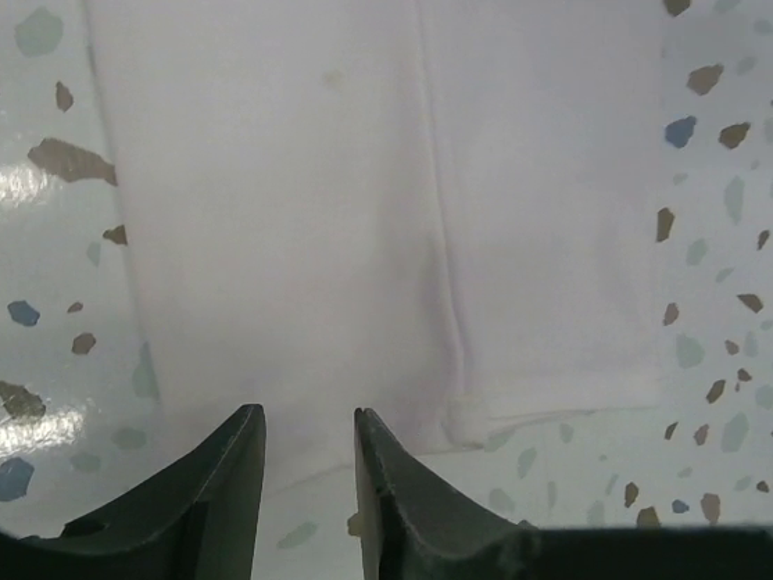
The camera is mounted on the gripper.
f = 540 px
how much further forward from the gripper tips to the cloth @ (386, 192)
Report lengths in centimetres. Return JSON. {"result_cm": 9.4}
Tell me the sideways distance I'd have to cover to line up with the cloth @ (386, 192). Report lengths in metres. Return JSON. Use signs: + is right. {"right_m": 0.027}
